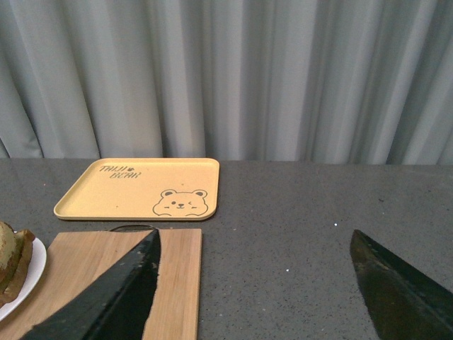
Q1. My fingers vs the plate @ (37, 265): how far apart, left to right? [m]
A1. left: 0.276 m

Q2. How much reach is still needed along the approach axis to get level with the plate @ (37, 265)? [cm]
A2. approximately 19.8 cm

